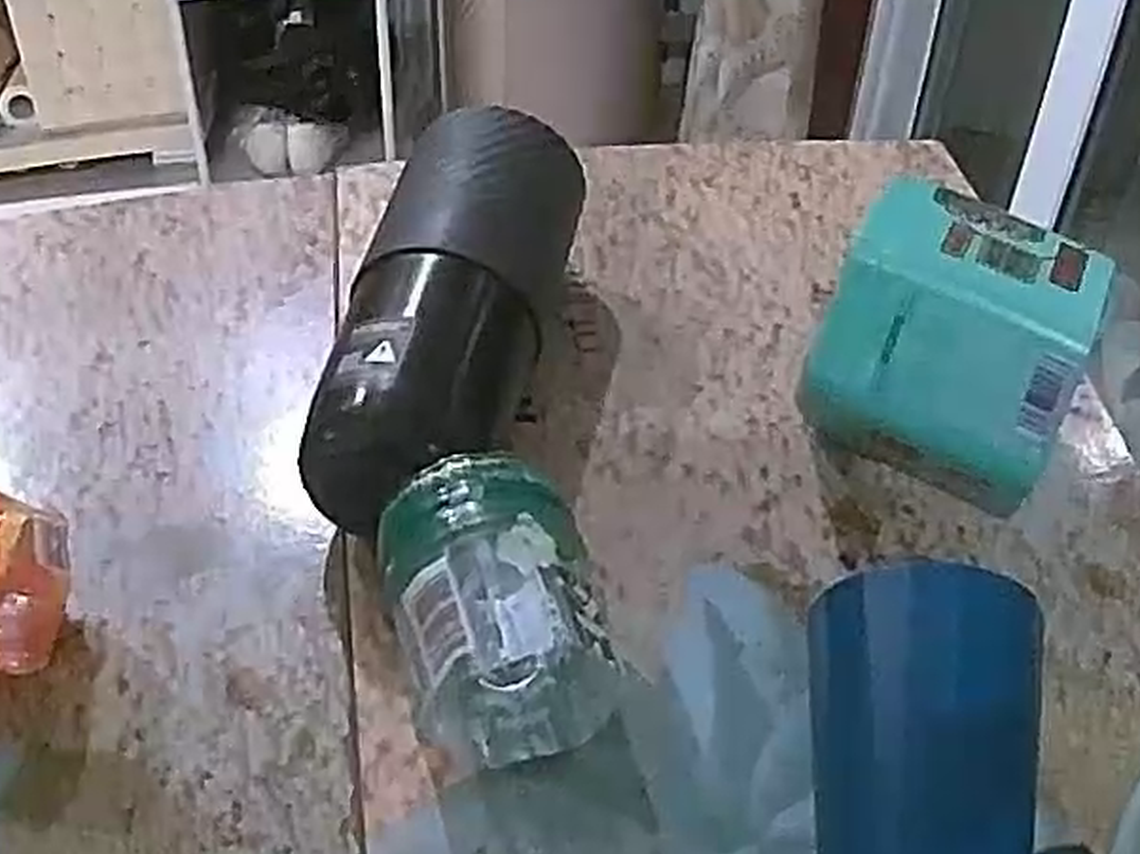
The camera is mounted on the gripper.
farther from camera: the blue cup @ x=921, y=648 or the teal box @ x=953, y=349?

teal box

Would a 10 centimeters slot accommodate the black cylinder @ x=468, y=254 widthwise?

yes

How long would a straight line from the black cylinder @ x=468, y=254 to the blue cup @ x=921, y=648 be, in cm? Number only.

20.5

